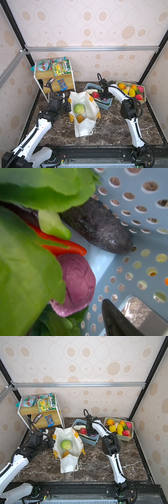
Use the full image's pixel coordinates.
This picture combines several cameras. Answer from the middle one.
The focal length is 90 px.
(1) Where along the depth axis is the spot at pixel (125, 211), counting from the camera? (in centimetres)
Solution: 9.7 centimetres
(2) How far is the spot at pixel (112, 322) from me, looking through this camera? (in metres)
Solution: 0.078 metres
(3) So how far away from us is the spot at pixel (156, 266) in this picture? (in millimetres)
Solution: 101 millimetres
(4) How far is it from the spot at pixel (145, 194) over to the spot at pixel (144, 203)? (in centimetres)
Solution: 0.8 centimetres
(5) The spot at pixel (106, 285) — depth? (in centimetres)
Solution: 13.4 centimetres
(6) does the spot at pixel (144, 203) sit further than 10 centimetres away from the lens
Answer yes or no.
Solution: no
